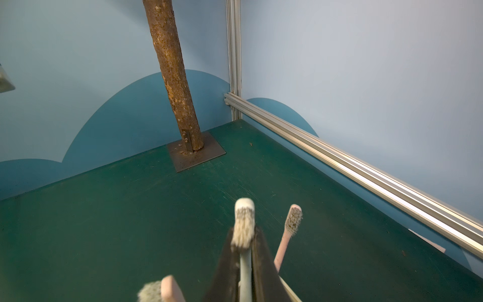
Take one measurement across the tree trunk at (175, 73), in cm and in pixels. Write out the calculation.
Actual size: about 5.2 cm
Edge pixels: (162, 76), (185, 71)
Apparent size = sqrt((185 - 162)^2 + (76 - 71)^2) = 24 px
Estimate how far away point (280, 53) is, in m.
0.47
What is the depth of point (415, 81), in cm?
26.6
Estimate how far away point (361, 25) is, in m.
0.30
